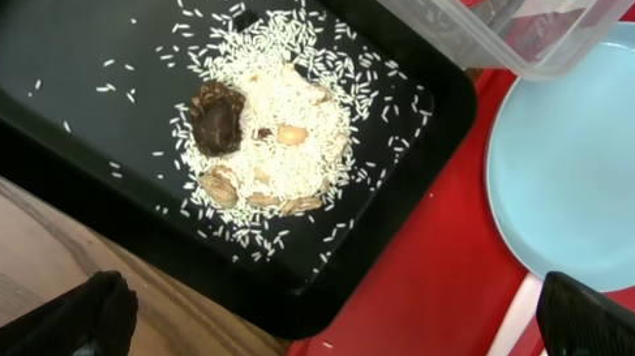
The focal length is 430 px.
black tray pixel: (50, 52)
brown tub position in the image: not in frame
tub (x, y): (571, 39)
